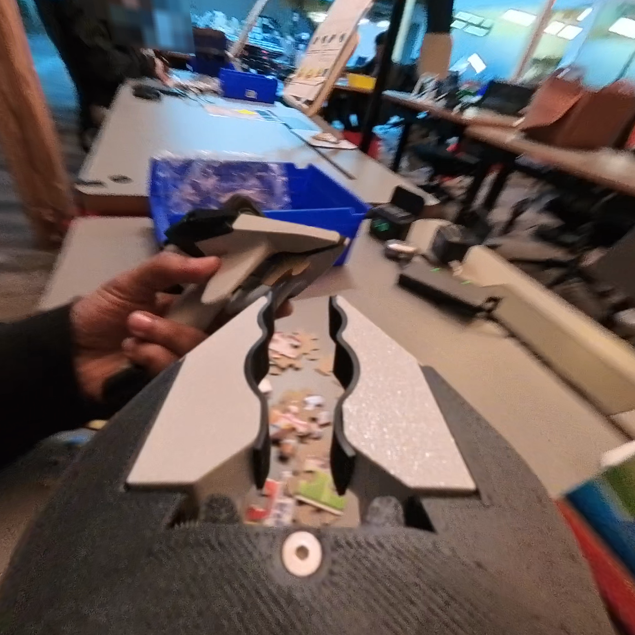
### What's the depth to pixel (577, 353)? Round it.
The depth is 47 centimetres.

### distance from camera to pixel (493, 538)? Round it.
Pixel (493, 538) sits about 6 centimetres away.

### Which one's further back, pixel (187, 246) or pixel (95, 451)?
Probably pixel (187, 246).

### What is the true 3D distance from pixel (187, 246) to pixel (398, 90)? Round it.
Close to 456 centimetres.

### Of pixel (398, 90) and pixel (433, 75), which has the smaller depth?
Pixel (433, 75).

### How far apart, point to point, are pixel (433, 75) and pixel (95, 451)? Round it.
Approximately 299 centimetres.

